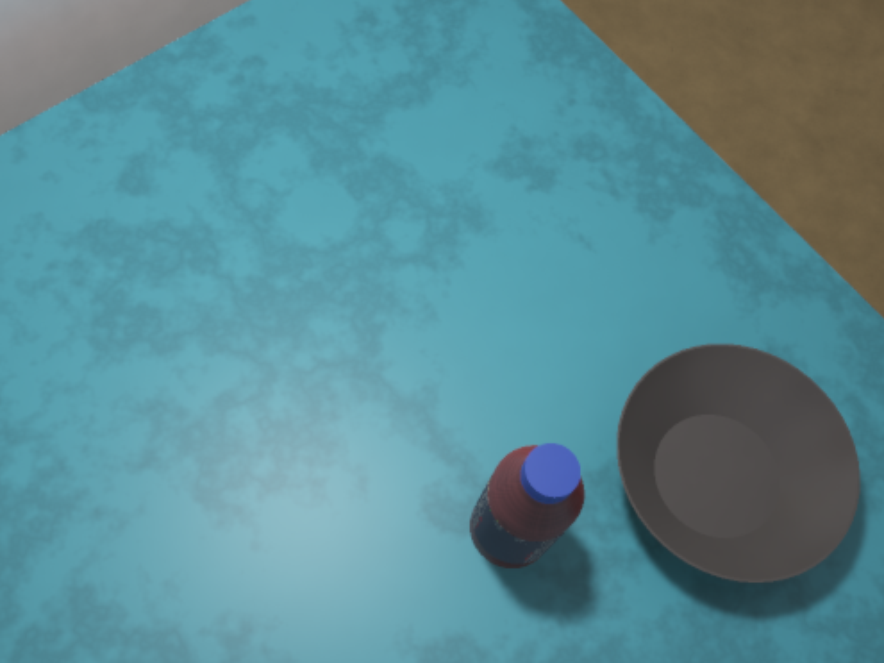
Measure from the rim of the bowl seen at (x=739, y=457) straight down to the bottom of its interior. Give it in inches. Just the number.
1.5
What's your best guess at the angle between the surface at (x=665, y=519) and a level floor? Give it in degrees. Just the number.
44
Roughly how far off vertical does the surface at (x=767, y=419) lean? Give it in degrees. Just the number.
45
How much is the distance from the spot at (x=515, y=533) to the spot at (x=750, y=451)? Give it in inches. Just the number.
8.2
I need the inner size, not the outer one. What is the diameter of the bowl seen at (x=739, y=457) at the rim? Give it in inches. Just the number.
6.1
